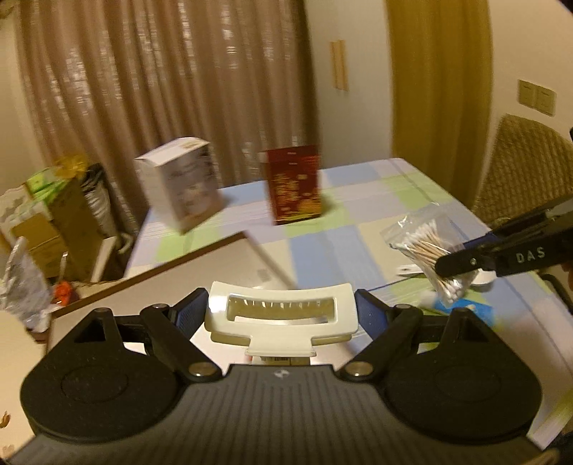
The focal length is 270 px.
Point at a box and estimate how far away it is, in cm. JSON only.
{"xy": [291, 170], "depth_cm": 51.3}
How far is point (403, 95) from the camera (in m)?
0.683
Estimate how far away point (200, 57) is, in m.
1.195
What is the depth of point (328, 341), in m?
0.118
